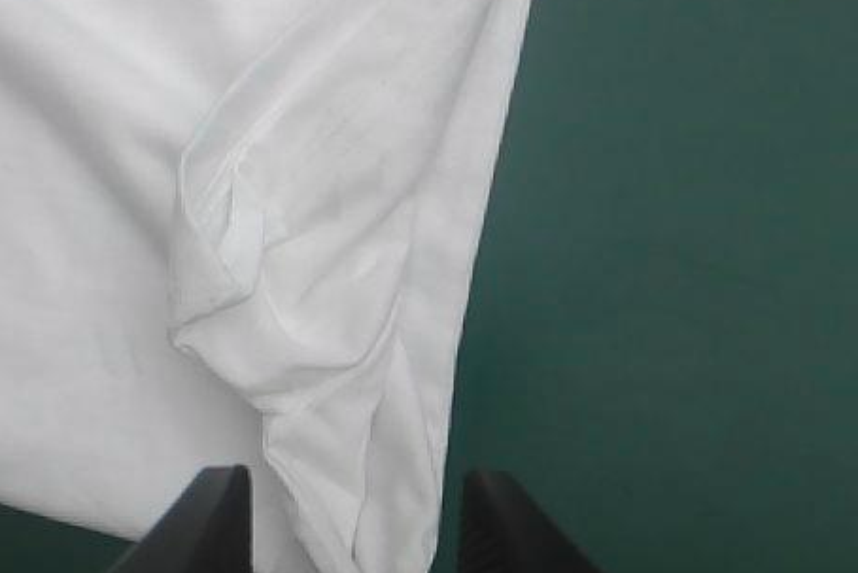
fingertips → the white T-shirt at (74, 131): 19.7 cm
